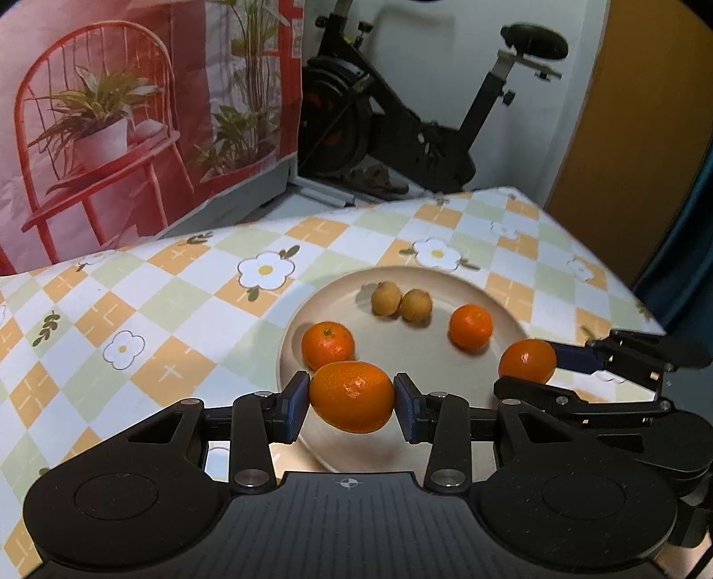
(1) which is nearer, the exercise bike or the yellow-green fruit at (387,294)
[1] the exercise bike
[2] the yellow-green fruit
Solution: [2]
(2) I'm trying to figure out if the orange at (350,394) or the plate is closer to the camera. Which?
[1] the orange
[2] the plate
Solution: [1]
(3) 4.8 cm wide hole, the yellow-green fruit at (387,294) pass or not
[1] No
[2] Yes
Solution: [2]
(4) Measure the straight-line distance from the plate at (397,346) to the orange at (350,394).
[1] 8.2 cm
[2] 20.8 cm
[3] 13.0 cm
[4] 5.1 cm
Solution: [3]
